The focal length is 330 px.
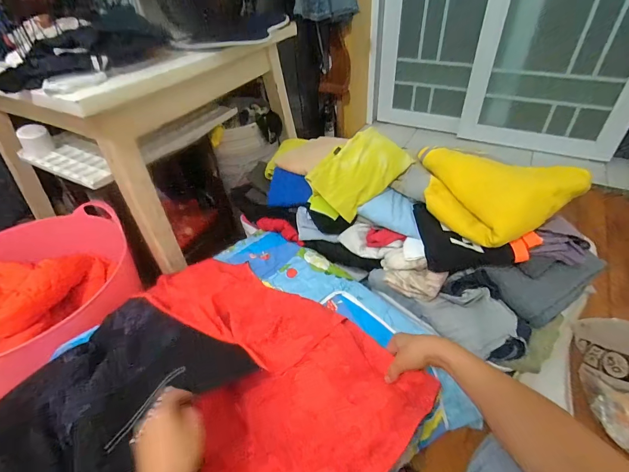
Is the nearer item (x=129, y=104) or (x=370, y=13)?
(x=129, y=104)

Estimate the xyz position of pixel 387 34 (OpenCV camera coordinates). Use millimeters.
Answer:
(364, -1012, 1676)

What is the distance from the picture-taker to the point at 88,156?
0.842m

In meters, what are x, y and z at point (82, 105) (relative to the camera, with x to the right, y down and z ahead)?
(-0.396, -0.222, 0.570)

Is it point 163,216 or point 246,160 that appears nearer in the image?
point 163,216

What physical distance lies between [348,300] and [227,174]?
646 millimetres

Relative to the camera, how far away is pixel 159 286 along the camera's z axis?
0.686m

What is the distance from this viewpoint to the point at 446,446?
740 millimetres

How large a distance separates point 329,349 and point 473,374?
22.3cm

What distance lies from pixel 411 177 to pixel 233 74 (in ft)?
1.872

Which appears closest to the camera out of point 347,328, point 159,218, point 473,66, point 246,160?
point 347,328

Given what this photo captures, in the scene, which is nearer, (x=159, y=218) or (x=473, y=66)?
(x=159, y=218)

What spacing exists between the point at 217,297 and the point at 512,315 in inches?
21.96

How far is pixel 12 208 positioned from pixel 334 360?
119.7 centimetres

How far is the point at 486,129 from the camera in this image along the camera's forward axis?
66.33 inches

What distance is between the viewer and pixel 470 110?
5.480ft

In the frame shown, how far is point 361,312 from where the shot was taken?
2.156 feet

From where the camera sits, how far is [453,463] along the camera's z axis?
0.720 meters

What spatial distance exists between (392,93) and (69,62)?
1568 mm

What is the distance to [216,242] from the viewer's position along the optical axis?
1131mm

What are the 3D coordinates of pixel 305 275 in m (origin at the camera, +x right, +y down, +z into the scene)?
(-0.019, 0.086, 0.726)

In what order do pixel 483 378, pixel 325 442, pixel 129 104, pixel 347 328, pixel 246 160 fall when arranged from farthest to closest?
pixel 246 160
pixel 129 104
pixel 347 328
pixel 325 442
pixel 483 378

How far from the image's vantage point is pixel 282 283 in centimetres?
71.3
